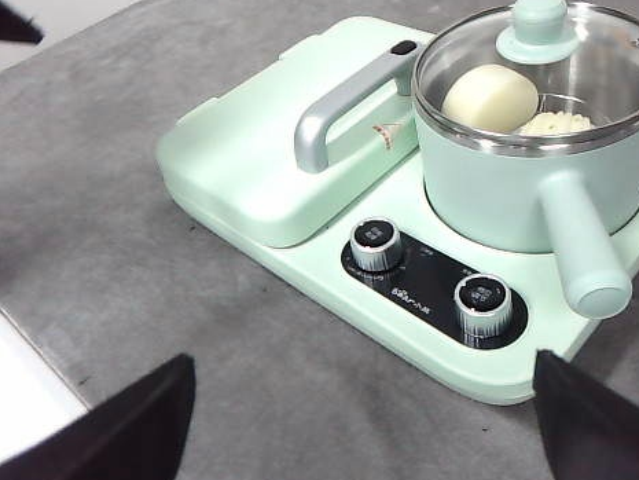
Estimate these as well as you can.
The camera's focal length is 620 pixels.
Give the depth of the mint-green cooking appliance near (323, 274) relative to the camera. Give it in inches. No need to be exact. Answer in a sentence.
The depth is 16 in.

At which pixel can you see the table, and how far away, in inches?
(118, 171), 25 in

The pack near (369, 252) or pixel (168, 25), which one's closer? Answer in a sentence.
I don't see any pack in this image.

